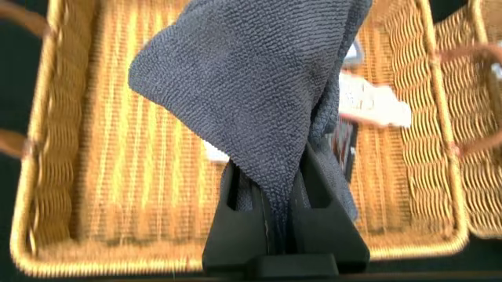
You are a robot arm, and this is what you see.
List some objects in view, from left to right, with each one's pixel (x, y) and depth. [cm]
wicker basket: [110, 182], 26.4 cm
black plastic object: [343, 141], 29.5 cm
white object: [352, 53], 32.0 cm
white object: [359, 100], 29.0 cm
wicker basket: [472, 92], 30.6 cm

